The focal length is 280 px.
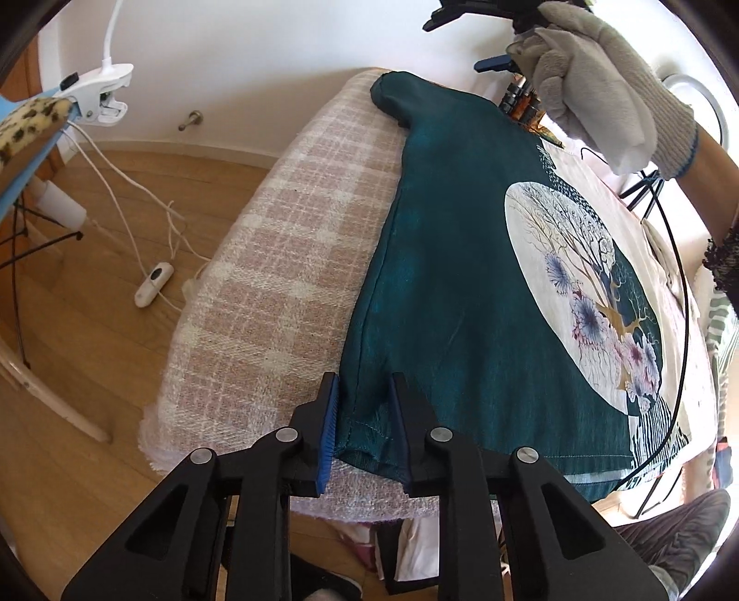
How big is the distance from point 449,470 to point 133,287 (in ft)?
2.148

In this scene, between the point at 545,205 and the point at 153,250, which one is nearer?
the point at 545,205

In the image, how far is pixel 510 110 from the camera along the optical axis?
1.310ft

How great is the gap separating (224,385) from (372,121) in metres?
0.279

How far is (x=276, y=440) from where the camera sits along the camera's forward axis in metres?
0.072

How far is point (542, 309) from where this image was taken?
0.171 m

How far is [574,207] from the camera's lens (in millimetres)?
276

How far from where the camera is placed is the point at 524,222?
8.40 inches

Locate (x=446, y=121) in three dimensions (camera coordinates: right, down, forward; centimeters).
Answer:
(9.8, -21.9, 27.4)

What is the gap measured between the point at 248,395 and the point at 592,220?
16.88 inches

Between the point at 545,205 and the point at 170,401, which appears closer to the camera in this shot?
the point at 170,401

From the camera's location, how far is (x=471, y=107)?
34.3 cm

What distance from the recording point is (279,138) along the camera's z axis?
24.36 inches

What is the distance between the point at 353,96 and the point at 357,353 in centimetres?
32.4

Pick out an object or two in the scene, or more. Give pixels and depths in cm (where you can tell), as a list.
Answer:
- dark teal shirt [453,278]: 16.3 cm
- white clip lamp [102,93]
- pink plaid blanket [277,278]: 14.7 cm
- switch [153,278]: 46.3 cm

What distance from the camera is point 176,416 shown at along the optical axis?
0.340 ft

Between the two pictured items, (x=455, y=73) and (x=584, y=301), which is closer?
(x=584, y=301)

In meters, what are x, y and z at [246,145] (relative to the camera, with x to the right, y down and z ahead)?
(-0.322, -0.443, 0.643)
